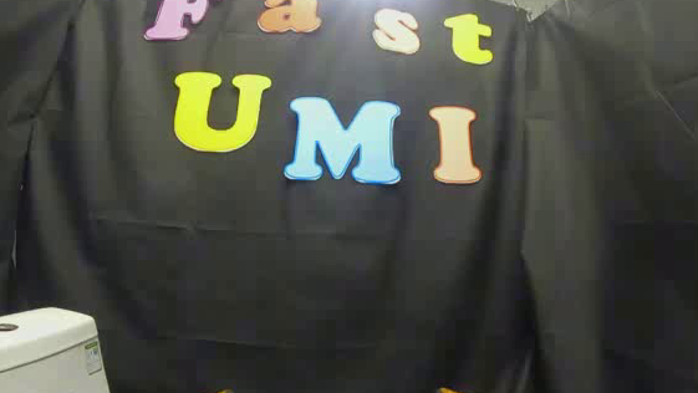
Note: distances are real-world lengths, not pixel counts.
Please give distance of the spot at pixel [198, 173] from the spot at pixel [223, 195].
Answer:
11.0cm
Distance of the spot at pixel [284, 214] relative to the spot at pixel [523, 366]?
Answer:
84.2cm
How much distance separates the camera from the spot at pixel [508, 194]?
Answer:
121.3cm
Is the spot at pixel [284, 214] more than 200cm from where the picture was taken? True or false?
Answer:
False
Measure the spot at pixel [31, 139] to the spot at pixel [508, 194], straight line.
Answer:
157.3cm
How far back from the lens is the spot at pixel [523, 366]?
Answer:
97.3cm
distance from camera to the spot at pixel [469, 208]?
Answer:
122.0cm
